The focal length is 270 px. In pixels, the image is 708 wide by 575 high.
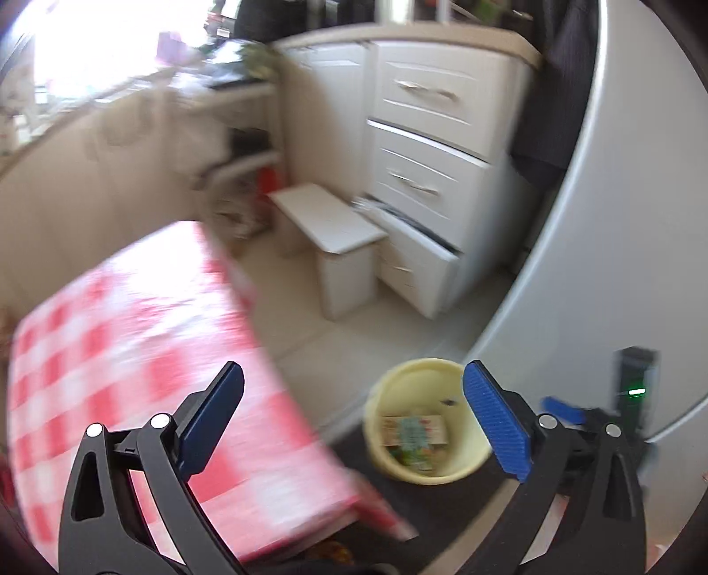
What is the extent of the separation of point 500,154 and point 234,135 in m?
0.894

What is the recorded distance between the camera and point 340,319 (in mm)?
823

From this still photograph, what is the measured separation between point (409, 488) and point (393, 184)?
726mm

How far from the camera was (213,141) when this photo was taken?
0.734 m

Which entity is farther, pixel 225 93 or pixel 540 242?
pixel 225 93

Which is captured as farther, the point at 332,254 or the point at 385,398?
the point at 332,254

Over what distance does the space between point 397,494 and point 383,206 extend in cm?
71.7

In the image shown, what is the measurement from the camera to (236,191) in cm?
107.2

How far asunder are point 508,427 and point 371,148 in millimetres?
702

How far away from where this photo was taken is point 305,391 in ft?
2.164

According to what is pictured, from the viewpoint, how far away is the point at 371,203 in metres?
0.716

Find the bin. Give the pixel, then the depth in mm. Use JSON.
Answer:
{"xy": [389, 385], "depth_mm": 434}

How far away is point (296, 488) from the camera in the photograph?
169 mm

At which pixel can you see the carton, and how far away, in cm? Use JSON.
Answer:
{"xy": [413, 431], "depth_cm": 49.2}

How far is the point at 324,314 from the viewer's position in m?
0.836

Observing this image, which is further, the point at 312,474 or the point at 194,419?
the point at 312,474

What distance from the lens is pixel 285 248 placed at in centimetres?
97.0

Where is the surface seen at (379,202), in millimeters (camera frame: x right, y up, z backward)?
(75, 229, -712)

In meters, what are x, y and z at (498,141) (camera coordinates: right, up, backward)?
(0.268, 0.266, -0.393)
